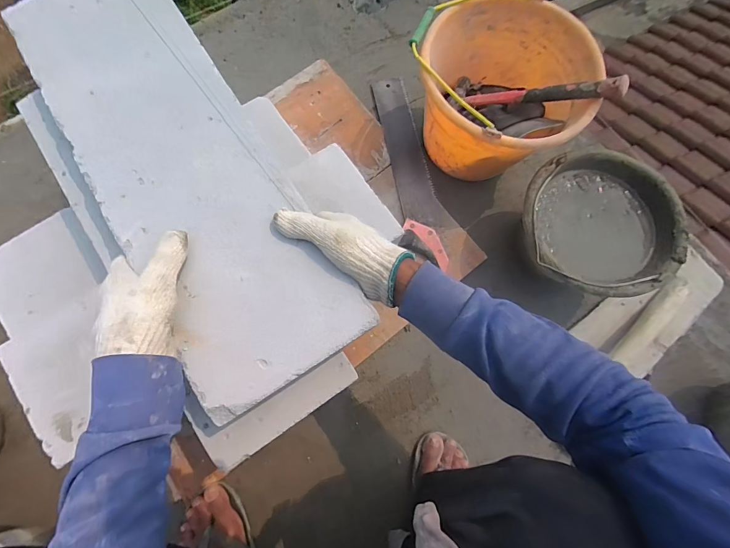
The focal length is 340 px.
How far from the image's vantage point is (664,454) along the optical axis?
242mm

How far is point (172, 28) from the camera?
1.407 feet

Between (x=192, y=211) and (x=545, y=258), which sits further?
(x=545, y=258)

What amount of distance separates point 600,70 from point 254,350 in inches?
27.48

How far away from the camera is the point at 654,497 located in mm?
230

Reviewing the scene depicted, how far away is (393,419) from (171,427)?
439 millimetres

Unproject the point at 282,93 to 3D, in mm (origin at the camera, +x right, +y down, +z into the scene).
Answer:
(-183, -398, 747)

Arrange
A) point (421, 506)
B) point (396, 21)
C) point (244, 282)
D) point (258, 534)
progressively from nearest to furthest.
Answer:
point (421, 506) → point (244, 282) → point (258, 534) → point (396, 21)

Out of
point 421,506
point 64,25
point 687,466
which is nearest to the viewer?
point 687,466

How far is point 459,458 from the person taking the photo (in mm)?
621

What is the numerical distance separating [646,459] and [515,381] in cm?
9.7

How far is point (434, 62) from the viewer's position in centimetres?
63.5

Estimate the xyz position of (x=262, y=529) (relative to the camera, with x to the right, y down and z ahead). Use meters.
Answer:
(-0.178, 0.442, 0.592)

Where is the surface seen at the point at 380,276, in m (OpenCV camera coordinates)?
(0.015, 0.003, 0.353)

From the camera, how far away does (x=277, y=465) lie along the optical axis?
0.616m

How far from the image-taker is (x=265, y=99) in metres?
0.675

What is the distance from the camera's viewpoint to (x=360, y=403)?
0.648 m

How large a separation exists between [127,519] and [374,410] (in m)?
0.446

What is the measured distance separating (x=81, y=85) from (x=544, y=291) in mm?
796

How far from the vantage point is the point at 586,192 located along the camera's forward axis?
2.012 feet

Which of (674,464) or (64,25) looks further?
(64,25)

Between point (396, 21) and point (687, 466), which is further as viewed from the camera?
point (396, 21)

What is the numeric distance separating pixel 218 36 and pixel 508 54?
63.0cm
